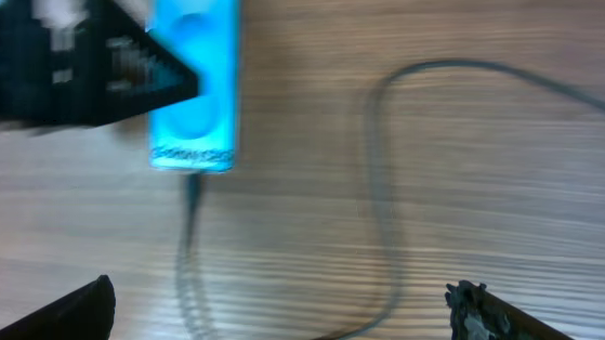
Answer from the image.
farther object (the spot at (465,203) | the spot at (88,258))	The spot at (88,258)
the spot at (43,120) distance from viewpoint	15.7 cm
depth of the spot at (320,154)	26.9 cm
estimated depth of the spot at (127,64)	17.5 cm
